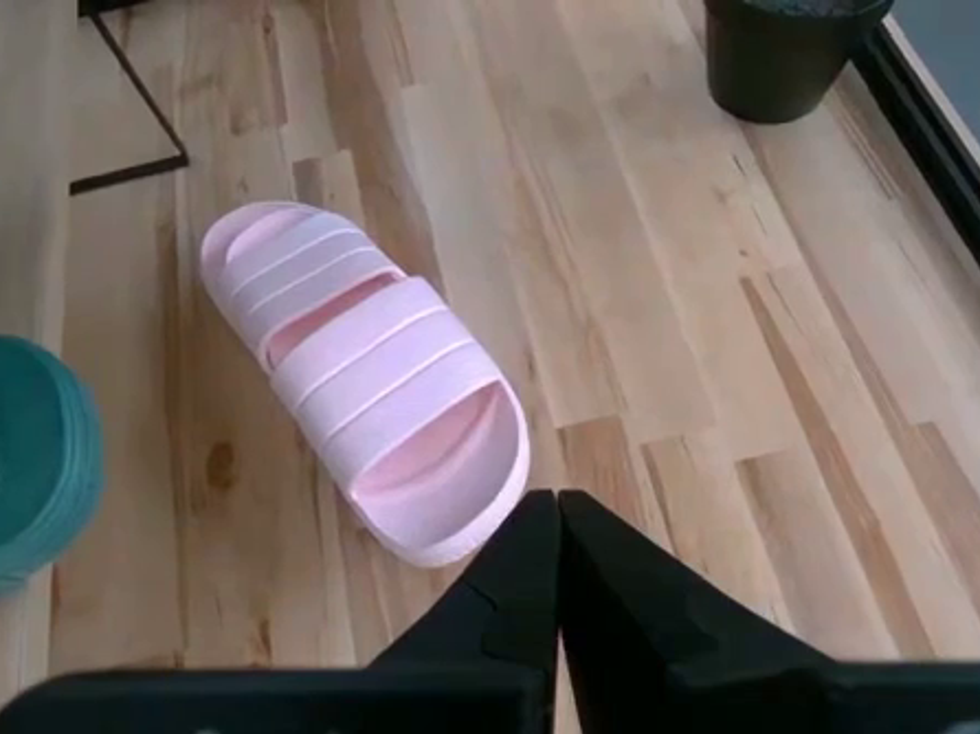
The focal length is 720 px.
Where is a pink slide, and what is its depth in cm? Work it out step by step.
Pixel: (390, 385)
Opposite edges: (298, 417), (451, 314)
Apparent span = sqrt((451 - 298)^2 + (417 - 314)^2) = 184 px
True span: about 9.1 cm
Depth = focal length * true span / apparent span = 720 * 9.1 / 184 = 35.6 cm
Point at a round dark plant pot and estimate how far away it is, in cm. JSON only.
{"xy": [781, 42], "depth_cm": 43.2}
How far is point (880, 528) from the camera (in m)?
0.381
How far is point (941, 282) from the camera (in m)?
0.439
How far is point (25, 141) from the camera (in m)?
0.351
